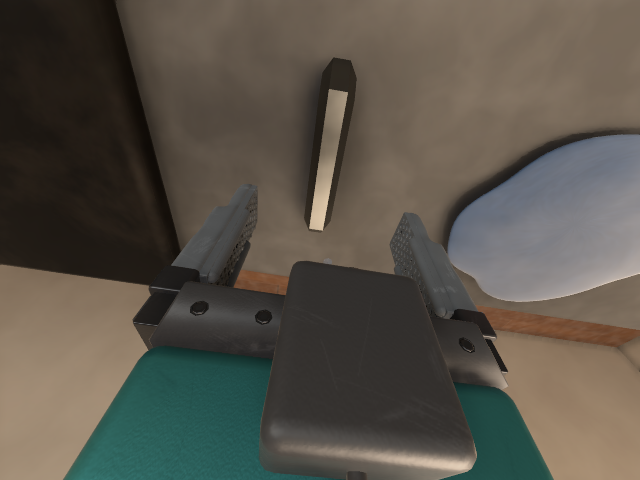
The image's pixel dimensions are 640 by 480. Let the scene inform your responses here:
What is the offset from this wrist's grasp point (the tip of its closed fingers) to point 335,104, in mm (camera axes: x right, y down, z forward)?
(4, -72, -5)

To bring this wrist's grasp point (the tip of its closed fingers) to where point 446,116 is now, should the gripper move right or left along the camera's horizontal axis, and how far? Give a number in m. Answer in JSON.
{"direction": "right", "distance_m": 0.091}

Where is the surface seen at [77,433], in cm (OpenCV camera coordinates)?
(-90.8, 72.4, 89.0)

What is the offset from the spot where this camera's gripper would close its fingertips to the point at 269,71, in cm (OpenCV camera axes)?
(-4.1, -10.5, 1.2)

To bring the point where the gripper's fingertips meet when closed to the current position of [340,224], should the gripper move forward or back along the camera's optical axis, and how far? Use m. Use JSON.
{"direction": "forward", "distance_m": 0.092}

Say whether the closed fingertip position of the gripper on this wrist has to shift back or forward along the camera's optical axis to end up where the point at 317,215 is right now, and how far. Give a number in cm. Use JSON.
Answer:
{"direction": "forward", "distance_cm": 4.4}

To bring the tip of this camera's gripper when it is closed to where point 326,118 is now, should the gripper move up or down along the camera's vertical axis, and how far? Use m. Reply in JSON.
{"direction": "up", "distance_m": 0.065}

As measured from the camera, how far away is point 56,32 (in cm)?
13.9

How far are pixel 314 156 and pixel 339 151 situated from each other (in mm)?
19

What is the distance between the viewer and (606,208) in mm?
204

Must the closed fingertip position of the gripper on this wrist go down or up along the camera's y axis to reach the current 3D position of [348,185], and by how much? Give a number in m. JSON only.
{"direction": "up", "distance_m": 0.035}

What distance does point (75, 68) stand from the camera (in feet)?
0.492

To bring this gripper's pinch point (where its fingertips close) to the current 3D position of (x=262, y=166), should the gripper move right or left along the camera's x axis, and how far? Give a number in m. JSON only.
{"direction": "left", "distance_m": 0.057}

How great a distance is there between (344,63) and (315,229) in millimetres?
122

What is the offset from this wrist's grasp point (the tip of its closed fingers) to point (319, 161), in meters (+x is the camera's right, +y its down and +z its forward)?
(-0.006, -0.042, 0.017)

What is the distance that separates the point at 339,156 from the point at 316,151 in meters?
0.017

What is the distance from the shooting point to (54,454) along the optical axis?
0.841 m

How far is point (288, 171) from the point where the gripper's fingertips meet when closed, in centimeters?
8.2

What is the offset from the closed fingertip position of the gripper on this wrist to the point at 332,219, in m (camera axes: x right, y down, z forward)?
(0.007, -0.006, 0.088)

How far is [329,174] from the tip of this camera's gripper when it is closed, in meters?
0.041
